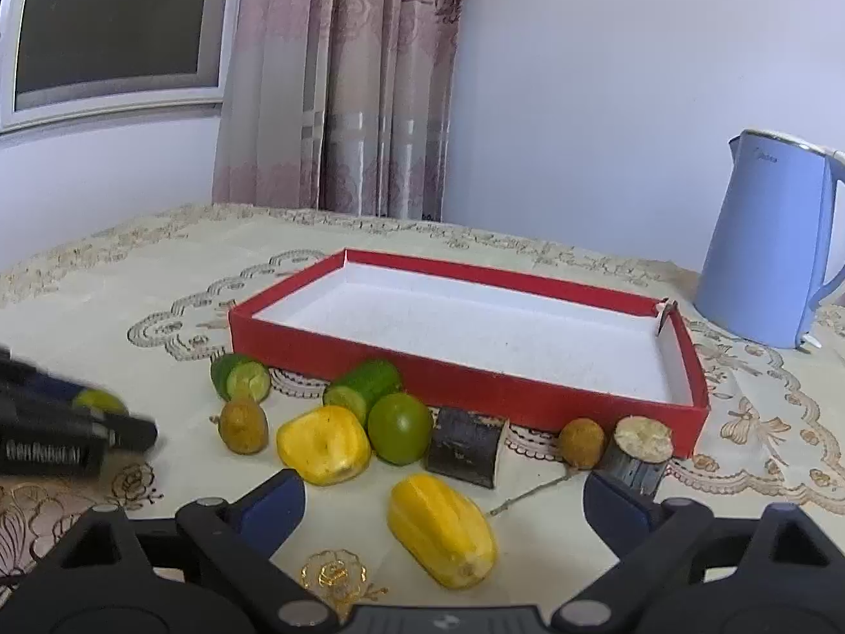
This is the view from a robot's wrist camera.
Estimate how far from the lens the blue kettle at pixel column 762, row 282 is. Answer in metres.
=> 0.438 m.
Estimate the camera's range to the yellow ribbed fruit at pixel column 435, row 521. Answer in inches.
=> 7.1 in.
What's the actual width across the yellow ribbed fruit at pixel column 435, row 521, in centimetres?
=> 3.3 cm.
